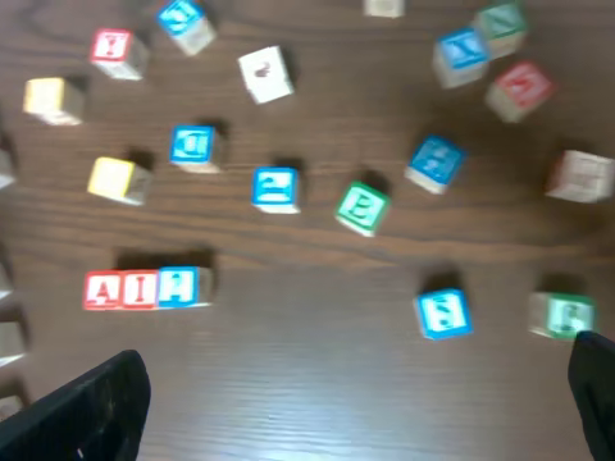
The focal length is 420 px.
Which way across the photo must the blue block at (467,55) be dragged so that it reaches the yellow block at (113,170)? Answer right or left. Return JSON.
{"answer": "left"}
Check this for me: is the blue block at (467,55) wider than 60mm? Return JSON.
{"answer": false}
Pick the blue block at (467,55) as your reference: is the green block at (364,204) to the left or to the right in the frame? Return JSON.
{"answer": "left"}
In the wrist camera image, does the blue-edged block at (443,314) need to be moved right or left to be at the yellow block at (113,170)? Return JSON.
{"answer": "left"}
